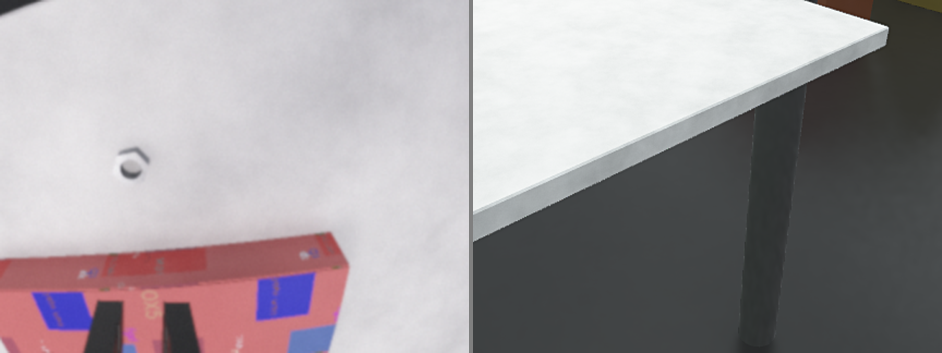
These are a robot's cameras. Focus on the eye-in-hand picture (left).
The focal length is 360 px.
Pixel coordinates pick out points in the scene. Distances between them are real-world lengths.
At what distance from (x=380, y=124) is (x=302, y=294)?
9.8 cm

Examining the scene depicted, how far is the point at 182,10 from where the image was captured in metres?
0.15

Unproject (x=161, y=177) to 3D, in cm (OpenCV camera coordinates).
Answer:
(-3.7, 0.1, 18.1)

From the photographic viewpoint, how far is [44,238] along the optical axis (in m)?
0.19

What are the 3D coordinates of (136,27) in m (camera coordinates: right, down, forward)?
(-0.041, -0.067, 0.149)

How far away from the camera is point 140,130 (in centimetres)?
16.9

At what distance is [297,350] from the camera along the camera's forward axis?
0.21 m

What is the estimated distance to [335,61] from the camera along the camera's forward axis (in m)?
0.17

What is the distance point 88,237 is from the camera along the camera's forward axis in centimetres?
19.1

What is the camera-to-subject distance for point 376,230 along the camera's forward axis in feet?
0.70

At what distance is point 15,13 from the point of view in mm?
136

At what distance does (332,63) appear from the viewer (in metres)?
0.17

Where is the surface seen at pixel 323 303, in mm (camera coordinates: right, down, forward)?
(52, 68, 190)
